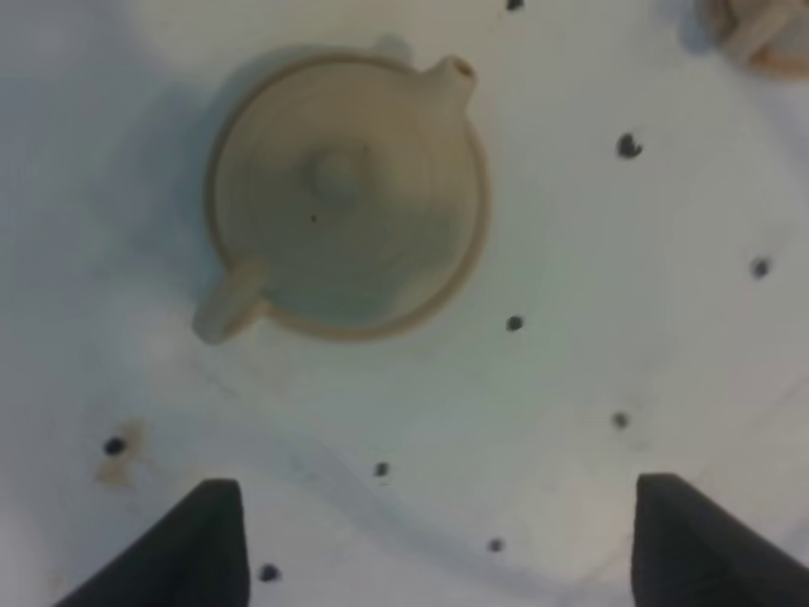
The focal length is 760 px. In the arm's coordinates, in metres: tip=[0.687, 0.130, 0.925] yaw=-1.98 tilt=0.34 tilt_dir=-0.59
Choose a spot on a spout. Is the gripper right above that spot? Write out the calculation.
Spout: at (458, 73)
Where the gripper would land: (389, 350)
Error right in the image ≈ 0.026 m
Error up in the image ≈ 0.106 m
Image right, in the arm's axes = (cos(yaw), sin(yaw)) = (cos(-1.98), sin(-1.98)) = (-0.398, -0.917)
Image up, in the arm's axes = (-sin(yaw), cos(yaw)) = (0.917, -0.398)
Move = error right × image right + error up × image up = 0.026 × (-0.398, -0.917) + 0.106 × (0.917, -0.398) = (0.087, -0.066) m
Goal = tip + move = (0.687, 0.130) + (0.087, -0.066) = (0.774, 0.064) m
Distance to move = √(0.087² + (-0.066)²) = 0.109 m
Lined up (within 0.02 m)? 0.109 ≥ 0.02, so no
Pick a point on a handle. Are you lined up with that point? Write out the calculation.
Handle: at (230, 307)
Where the gripper would land: (389, 350)
Error right in the image ≈ -0.059 m
Error up in the image ≈ 0.020 m
Image right, in the arm's axes = (cos(yaw), sin(yaw)) = (cos(-1.98), sin(-1.98)) = (-0.398, -0.917)
Image up, in the arm's axes = (-sin(yaw), cos(yaw)) = (0.917, -0.398)
Move = error right × image right + error up × image up = -0.059 × (-0.398, -0.917) + 0.020 × (0.917, -0.398) = (0.042, 0.046) m
Goal = tip + move = (0.687, 0.130) + (0.042, 0.046) = (0.729, 0.176) m
Distance to move = √(0.042² + 0.046²) = 0.062 m
Lined up (within 0.02 m)? 0.062 ≥ 0.02, so no
